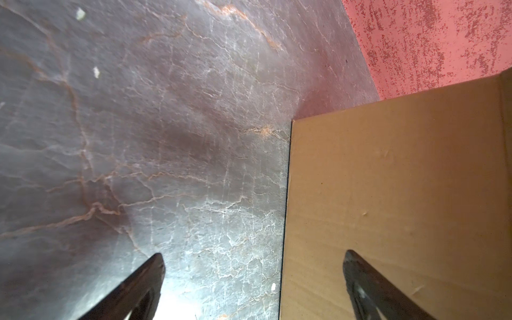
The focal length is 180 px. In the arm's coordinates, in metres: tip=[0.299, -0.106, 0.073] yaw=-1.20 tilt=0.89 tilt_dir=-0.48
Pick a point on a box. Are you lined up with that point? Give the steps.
Box: pixel (399, 178)
Spot straight below the gripper: (195, 233)
Gap right in the image: about 0.116 m
Gap up in the image: about 0.040 m
Image right, in the arm's axes = (cos(yaw), sin(yaw)) = (cos(-1.20), sin(-1.20)) = (0.362, -0.932)
Image up, in the arm's axes = (-sin(yaw), cos(yaw)) = (0.932, 0.362)
Move = gap right * image right + gap up * image up = 0.116 * (0.362, -0.932) + 0.040 * (0.932, 0.362) = (0.079, -0.094) m
New position = tip + move = (0.299, -0.106) + (0.079, -0.094) = (0.378, -0.200) m
Length of the move = sqrt(0.079^2 + (-0.094)^2) = 0.123 m
Lined up (within 0.02 m)? 0.123 >= 0.02, so no
